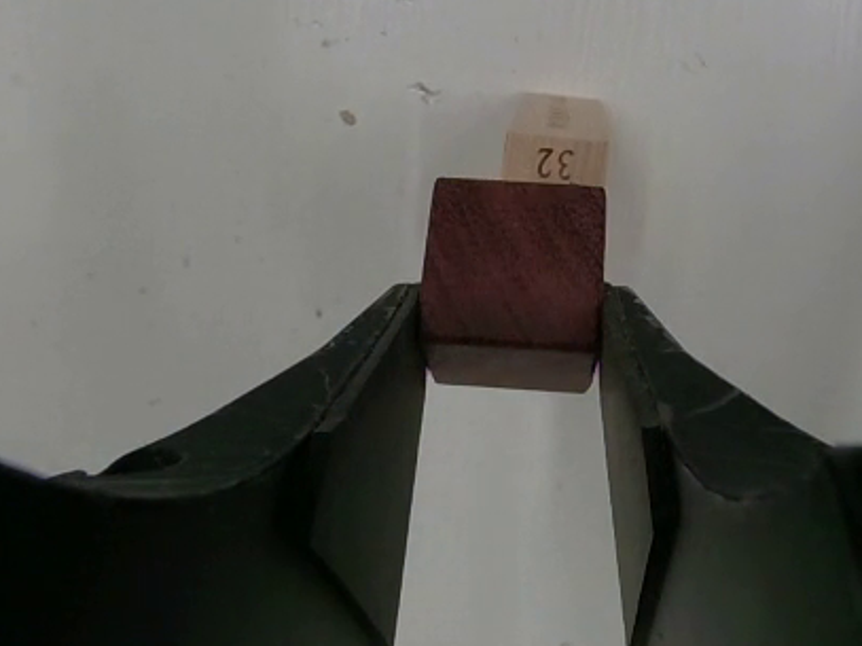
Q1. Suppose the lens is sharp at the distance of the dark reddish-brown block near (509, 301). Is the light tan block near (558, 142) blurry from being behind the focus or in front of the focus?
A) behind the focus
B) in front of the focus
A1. A

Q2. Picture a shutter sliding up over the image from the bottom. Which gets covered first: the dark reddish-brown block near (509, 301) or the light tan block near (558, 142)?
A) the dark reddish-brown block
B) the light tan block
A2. A

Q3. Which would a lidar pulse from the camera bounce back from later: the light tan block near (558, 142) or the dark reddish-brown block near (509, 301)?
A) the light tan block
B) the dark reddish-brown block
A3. A

